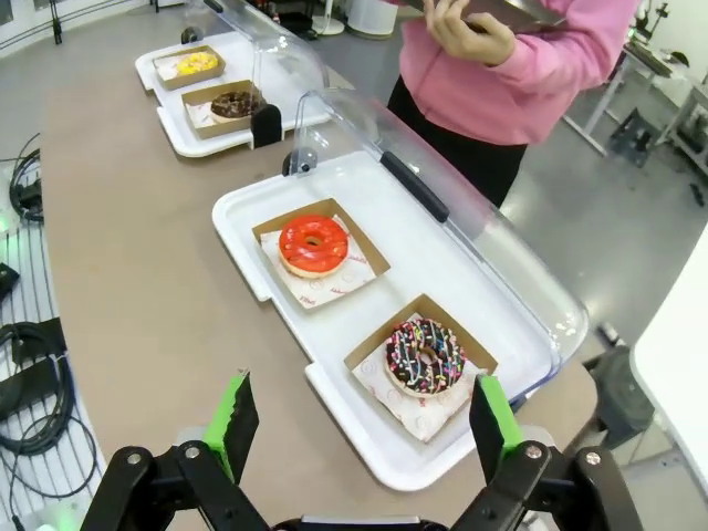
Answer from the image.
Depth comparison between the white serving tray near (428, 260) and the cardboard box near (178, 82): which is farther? The cardboard box, by depth.
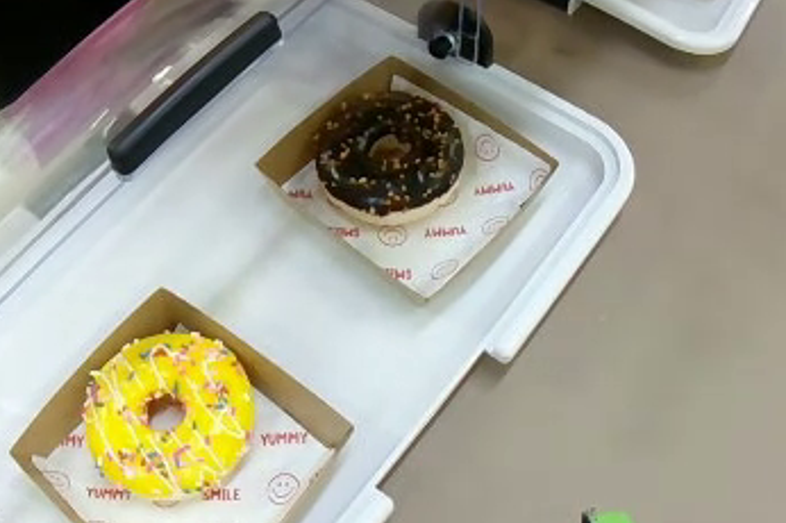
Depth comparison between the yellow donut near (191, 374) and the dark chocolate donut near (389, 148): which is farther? The dark chocolate donut, by depth.
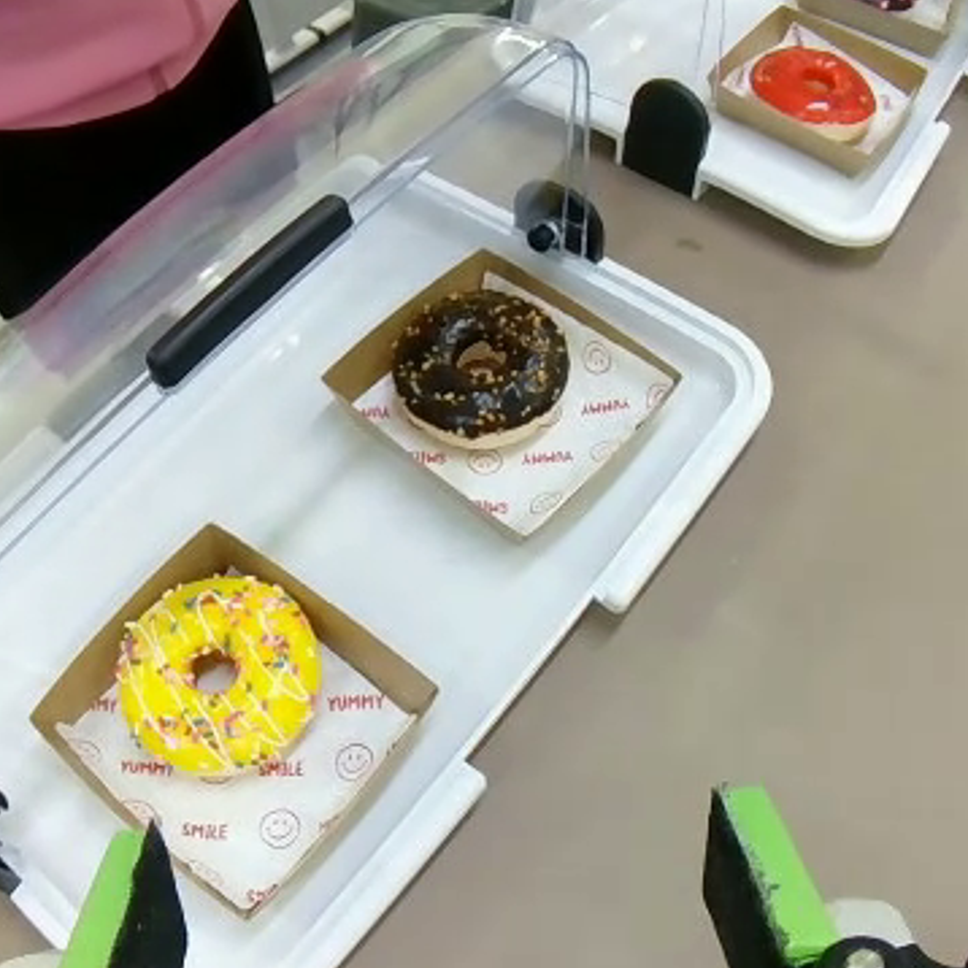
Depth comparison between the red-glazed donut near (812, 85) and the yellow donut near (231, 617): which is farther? The red-glazed donut, by depth.
